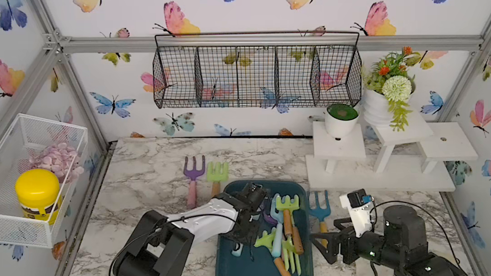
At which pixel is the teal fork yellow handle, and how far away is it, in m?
(323, 213), 1.055 m
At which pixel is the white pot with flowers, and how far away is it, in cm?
(389, 93), 83.2 cm
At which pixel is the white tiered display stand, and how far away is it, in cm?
(411, 157), 119.5 cm
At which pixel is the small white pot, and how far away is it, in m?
(340, 120), 0.957 m
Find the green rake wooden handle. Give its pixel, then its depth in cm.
(285, 204), 104.6 cm
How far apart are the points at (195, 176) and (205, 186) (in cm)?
5.8
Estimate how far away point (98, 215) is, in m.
1.047
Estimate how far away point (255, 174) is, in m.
1.151
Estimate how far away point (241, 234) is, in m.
0.841
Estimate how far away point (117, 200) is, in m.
1.091
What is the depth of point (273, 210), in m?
1.028
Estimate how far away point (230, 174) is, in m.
1.154
